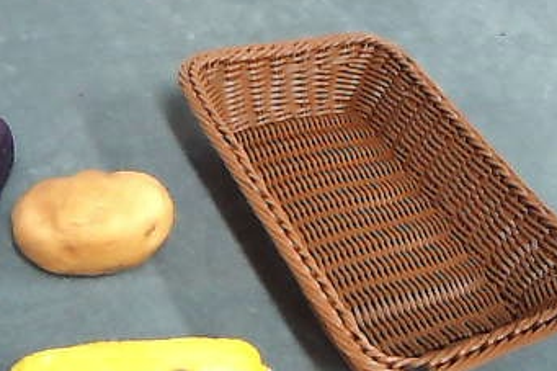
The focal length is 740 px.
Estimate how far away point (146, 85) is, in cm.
59.9
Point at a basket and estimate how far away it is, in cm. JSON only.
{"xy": [433, 265], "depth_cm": 51.8}
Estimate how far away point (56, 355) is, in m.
0.383
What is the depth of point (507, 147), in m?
0.648
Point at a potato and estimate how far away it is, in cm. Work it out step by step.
Pixel: (92, 223)
Edges: (12, 223), (172, 223)
Size in pixels = 172 - 12 = 160 px
Real size ≈ 9.1 cm
Distance from the camera = focal length · real size / size in pixels = 740 · 9.1 / 160 = 42.1 cm
